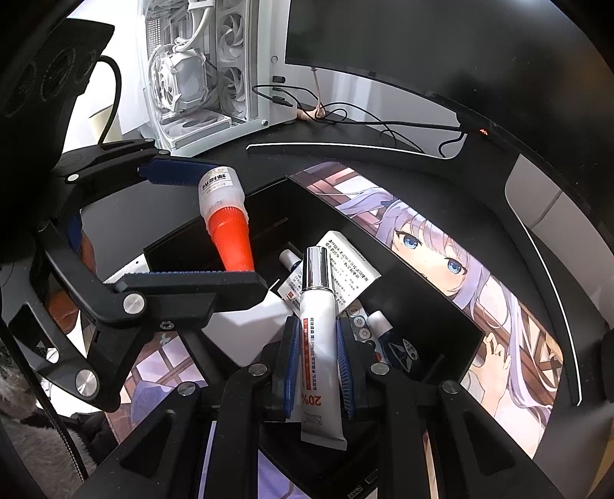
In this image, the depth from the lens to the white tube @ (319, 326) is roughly 0.11 m.
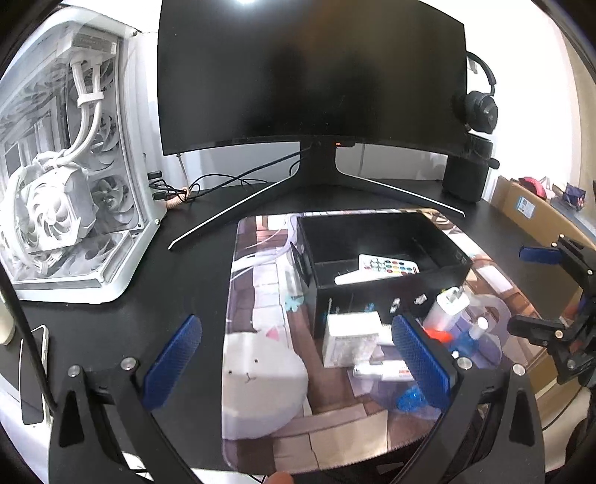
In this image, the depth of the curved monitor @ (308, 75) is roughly 0.29 m.
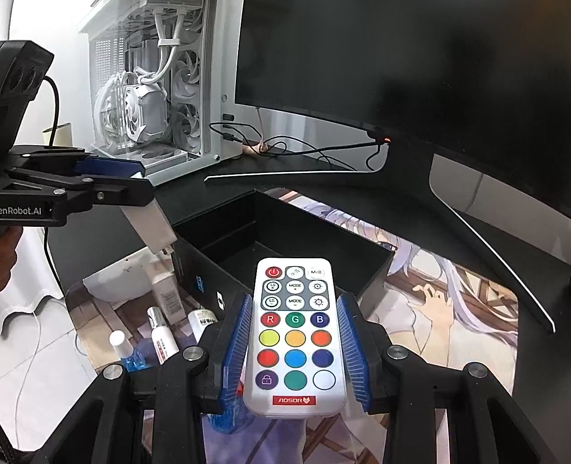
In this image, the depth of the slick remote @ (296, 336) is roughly 0.11 m.
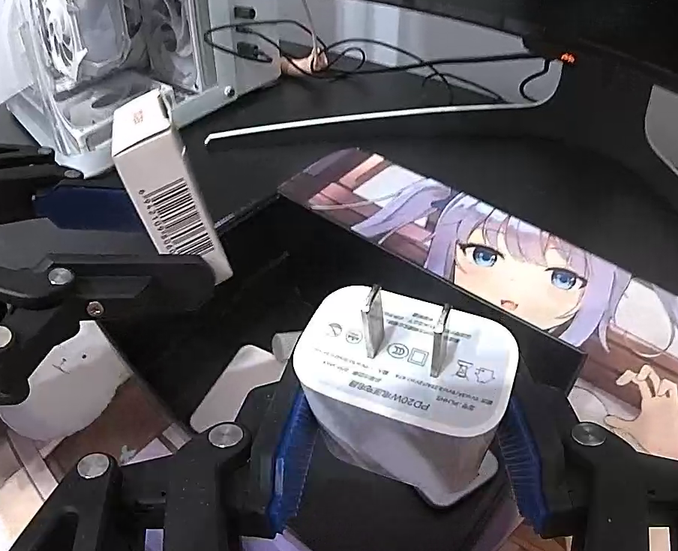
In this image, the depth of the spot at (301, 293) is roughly 0.28 m.
